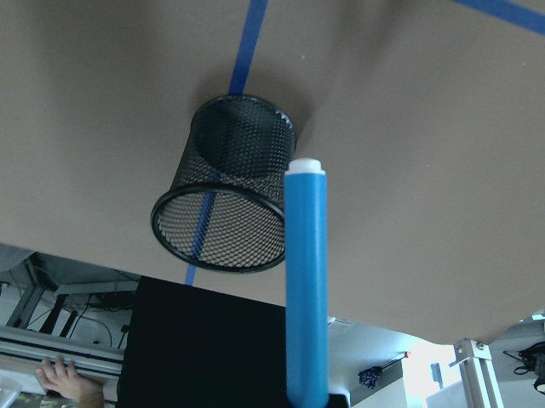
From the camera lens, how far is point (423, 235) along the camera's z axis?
38.0cm

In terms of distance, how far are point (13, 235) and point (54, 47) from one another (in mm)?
281

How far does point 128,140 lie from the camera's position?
329 mm

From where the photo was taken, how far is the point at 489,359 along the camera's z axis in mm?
518

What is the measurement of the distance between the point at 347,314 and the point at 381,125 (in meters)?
0.302

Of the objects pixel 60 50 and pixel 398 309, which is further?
pixel 398 309

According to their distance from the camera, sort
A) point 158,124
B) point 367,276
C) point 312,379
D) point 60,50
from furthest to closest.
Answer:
point 367,276, point 158,124, point 60,50, point 312,379

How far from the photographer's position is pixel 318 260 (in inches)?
4.78

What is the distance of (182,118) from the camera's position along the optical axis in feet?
1.002

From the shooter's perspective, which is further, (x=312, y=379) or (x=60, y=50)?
(x=60, y=50)

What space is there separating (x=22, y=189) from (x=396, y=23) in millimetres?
371

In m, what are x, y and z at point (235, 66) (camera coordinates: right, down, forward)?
(-0.025, -0.093, 0.268)

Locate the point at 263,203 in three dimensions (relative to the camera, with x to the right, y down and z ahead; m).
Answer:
(-0.005, 0.001, 0.221)

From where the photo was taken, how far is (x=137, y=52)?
0.267 meters

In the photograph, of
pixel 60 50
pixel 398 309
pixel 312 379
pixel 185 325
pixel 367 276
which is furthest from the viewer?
pixel 185 325

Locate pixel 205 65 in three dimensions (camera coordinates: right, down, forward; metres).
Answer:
(-0.046, -0.095, 0.269)

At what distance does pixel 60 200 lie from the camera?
15.65 inches

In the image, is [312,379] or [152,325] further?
[152,325]

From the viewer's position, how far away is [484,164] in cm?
30.8

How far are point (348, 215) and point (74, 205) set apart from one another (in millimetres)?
276

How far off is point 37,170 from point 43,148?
33mm

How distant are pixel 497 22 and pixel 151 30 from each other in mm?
212

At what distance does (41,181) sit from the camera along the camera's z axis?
37.9 cm
